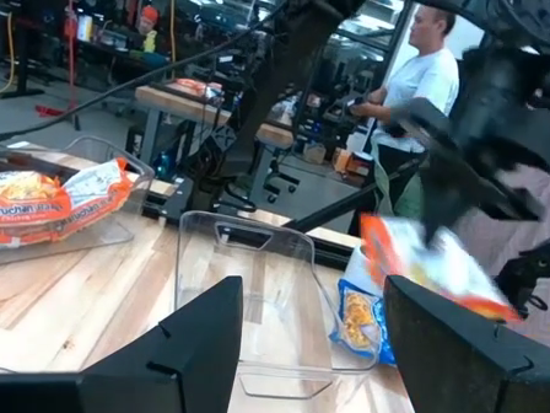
Straight-line range from the fingertips to the orange-red packet at 442,268: 277 millimeters.
